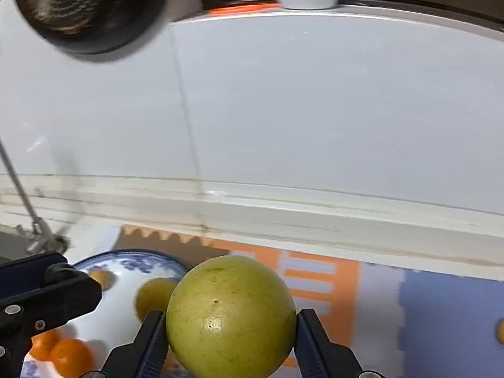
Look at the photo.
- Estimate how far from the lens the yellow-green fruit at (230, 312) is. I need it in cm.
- 10.1 centimetres
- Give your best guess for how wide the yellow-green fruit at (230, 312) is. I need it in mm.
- 46 millimetres
